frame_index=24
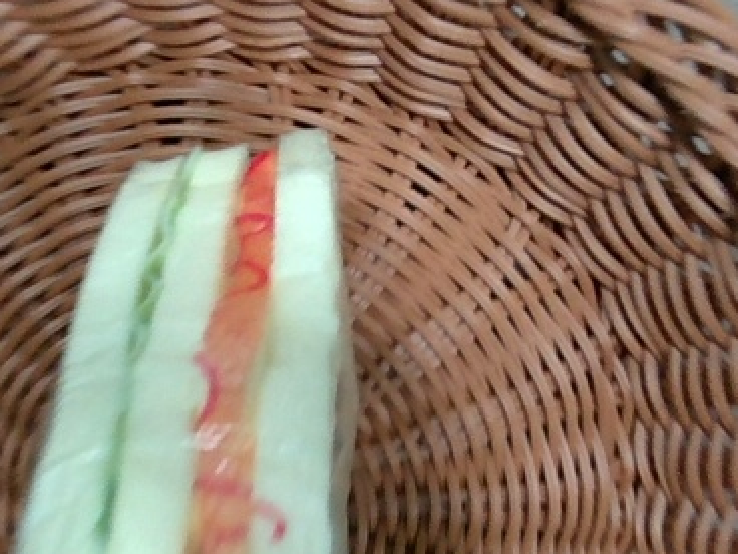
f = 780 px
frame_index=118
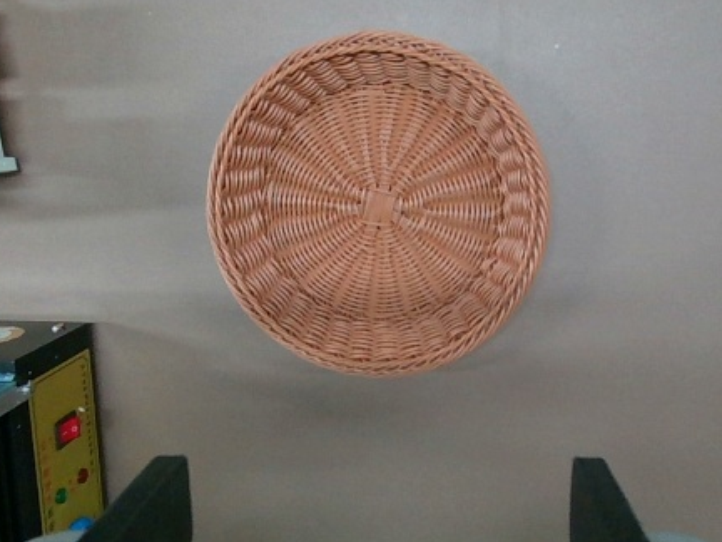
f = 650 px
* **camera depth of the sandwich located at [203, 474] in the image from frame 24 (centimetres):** 11.6
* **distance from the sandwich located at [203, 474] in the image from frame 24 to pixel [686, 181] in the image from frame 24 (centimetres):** 11.1
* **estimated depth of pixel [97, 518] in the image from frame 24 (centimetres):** 11.2
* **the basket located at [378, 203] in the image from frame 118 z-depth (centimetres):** 59.3
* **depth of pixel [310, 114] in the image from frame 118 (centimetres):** 58.0
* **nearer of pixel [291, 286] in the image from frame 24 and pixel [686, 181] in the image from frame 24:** pixel [291, 286] in the image from frame 24
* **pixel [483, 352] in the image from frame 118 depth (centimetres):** 61.8
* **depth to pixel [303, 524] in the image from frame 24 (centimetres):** 11.4
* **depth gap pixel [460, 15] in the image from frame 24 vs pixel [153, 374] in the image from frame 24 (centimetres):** 3.6
